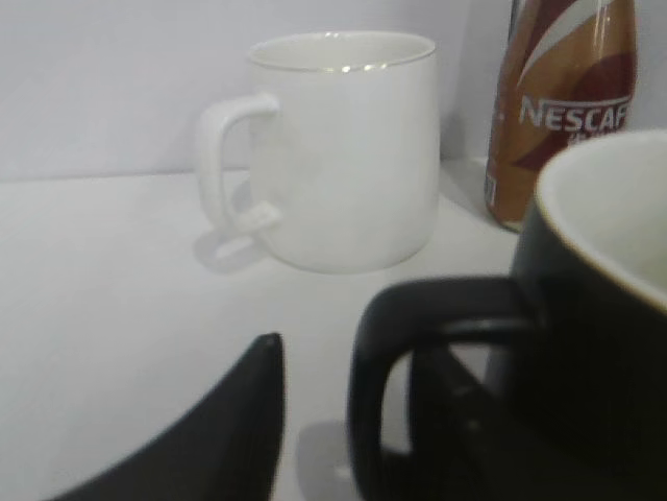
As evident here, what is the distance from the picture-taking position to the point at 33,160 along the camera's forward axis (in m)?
0.326

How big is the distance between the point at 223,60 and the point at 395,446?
0.242 m

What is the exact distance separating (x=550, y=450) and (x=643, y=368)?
18mm

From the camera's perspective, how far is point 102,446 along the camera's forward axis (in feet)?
0.499

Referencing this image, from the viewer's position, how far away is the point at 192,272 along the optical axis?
0.756 ft

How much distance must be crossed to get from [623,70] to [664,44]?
0.139 metres

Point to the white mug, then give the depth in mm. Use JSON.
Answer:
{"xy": [339, 146], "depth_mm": 200}

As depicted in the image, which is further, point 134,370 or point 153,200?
point 153,200

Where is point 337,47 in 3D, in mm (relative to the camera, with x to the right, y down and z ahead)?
(2, -92, 256)

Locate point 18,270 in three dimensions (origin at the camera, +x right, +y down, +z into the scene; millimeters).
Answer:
(-145, 17, 237)

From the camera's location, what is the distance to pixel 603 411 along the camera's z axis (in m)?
0.070

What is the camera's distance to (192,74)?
1.010 ft

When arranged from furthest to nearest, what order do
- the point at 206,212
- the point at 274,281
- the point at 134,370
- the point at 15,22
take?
the point at 15,22 > the point at 274,281 > the point at 206,212 > the point at 134,370

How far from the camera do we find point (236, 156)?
334 mm

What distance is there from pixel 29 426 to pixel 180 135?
0.677ft

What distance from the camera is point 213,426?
79mm

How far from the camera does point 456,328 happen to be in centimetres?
8.6

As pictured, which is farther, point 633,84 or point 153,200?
point 153,200
